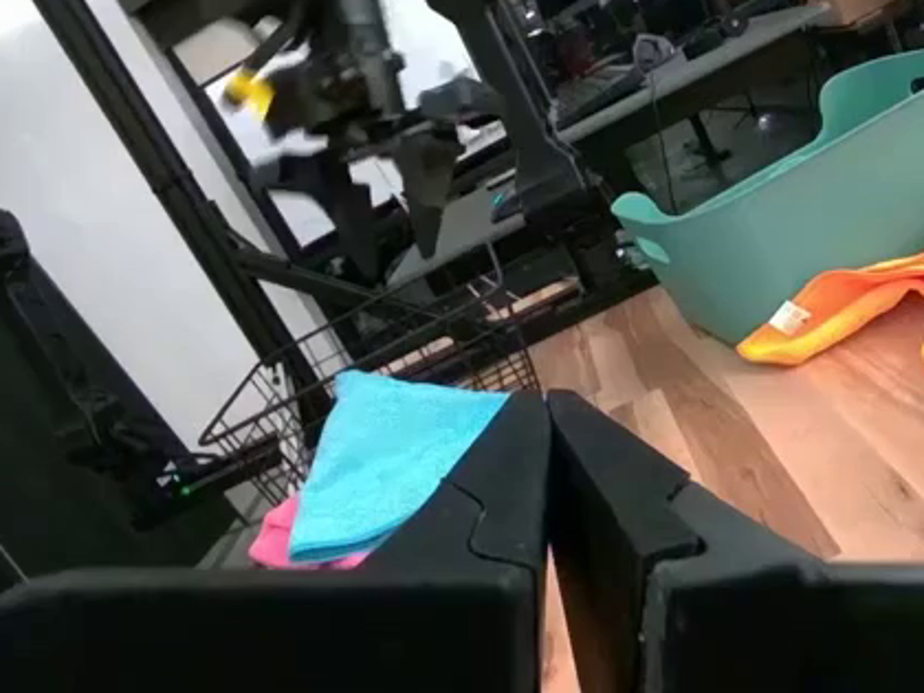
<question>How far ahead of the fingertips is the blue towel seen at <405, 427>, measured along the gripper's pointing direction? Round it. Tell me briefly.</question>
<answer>Something like 35 cm.</answer>
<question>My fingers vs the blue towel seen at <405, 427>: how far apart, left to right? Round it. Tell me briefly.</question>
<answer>Best guess: 6 cm to the left.</answer>
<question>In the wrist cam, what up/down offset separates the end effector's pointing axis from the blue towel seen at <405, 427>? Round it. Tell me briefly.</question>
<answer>Roughly 21 cm down.</answer>
